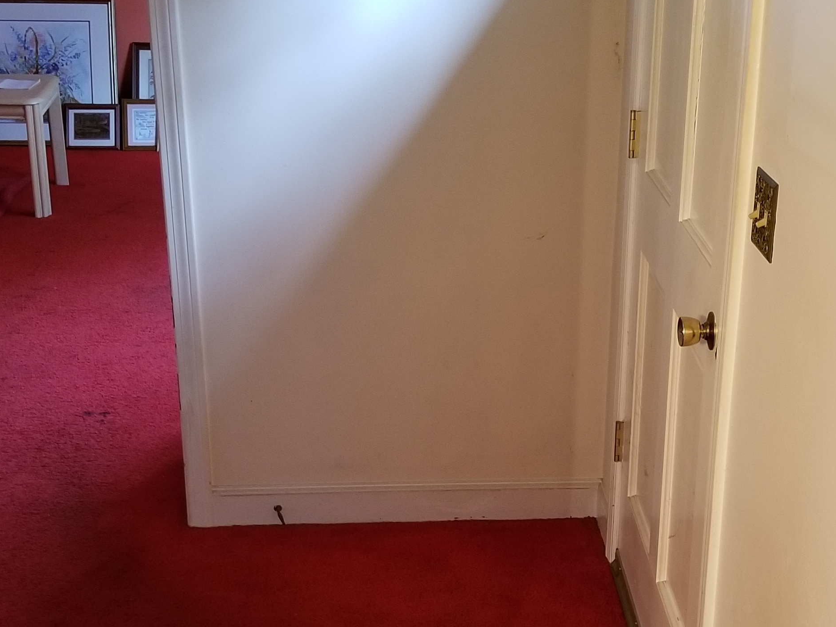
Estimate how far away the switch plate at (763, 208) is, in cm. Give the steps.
Endpoints: (759, 167), (771, 262)
Real span ≈ 13.7 cm
Apparent span = √((771 - 759)² + (262 - 167)²) = 96 px
Focal length ≈ 1350 px
Distance = focal length × real span / apparent span = 1350 × 13.7 / 96 = 192.7 cm
